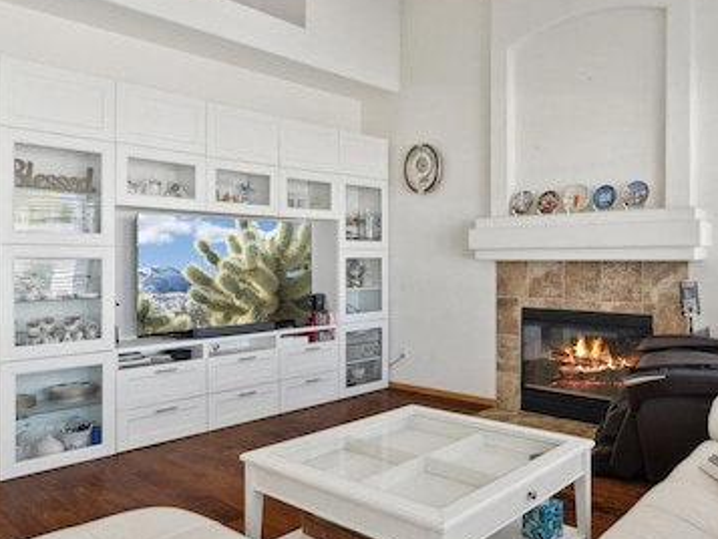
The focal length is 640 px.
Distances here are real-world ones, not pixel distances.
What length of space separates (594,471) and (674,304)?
1.44m

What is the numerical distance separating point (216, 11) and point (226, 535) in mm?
3359

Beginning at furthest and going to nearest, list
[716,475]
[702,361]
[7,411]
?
[7,411] > [702,361] > [716,475]

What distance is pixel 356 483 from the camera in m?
1.90

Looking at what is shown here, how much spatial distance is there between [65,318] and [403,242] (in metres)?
2.57

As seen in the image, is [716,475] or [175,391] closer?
[716,475]

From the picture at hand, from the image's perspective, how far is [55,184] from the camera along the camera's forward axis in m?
3.76

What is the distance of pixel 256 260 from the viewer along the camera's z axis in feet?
15.6

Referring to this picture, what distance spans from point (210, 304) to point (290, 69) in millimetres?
1774

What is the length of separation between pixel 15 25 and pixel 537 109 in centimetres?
326

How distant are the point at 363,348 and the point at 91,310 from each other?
214cm

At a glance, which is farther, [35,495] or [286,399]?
[286,399]

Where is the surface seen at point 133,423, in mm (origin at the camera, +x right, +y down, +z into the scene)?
(-1287, 899, 3979)

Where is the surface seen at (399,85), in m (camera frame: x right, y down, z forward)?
(0.35, -1.51, 5.30)

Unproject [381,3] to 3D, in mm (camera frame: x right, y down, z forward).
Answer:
(195, -2107, 5124)

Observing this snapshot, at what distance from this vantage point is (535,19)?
450cm

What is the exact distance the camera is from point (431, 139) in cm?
518

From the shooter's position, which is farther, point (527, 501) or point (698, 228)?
point (698, 228)

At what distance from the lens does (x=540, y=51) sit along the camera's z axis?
14.9 feet

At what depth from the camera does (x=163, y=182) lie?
13.9 feet

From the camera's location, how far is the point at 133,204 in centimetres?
405

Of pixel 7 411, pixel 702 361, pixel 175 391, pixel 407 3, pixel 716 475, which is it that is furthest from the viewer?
pixel 407 3

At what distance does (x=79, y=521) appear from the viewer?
2.97m
